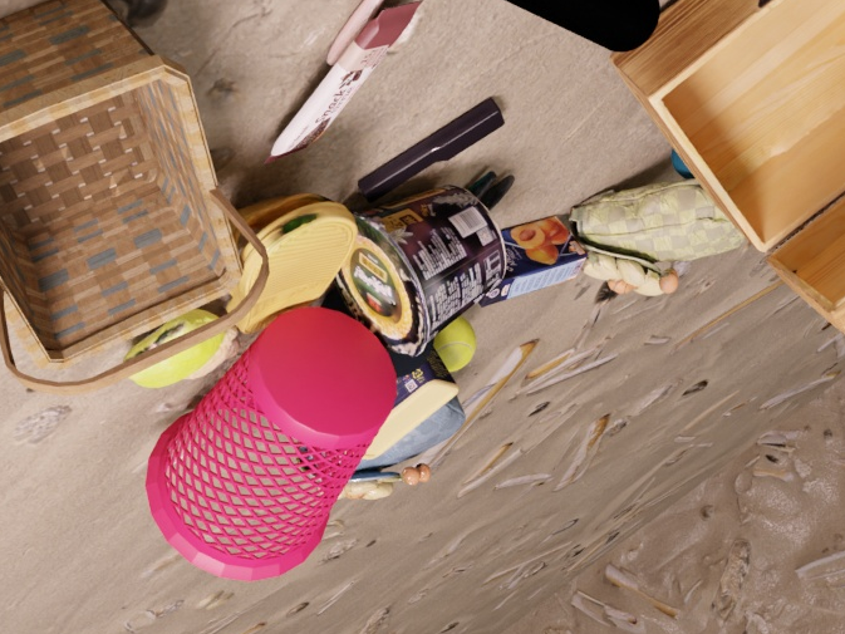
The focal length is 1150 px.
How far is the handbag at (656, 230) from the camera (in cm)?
122.6
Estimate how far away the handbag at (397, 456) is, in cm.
132.1
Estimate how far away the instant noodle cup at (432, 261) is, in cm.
101.2
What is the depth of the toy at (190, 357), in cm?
100.2
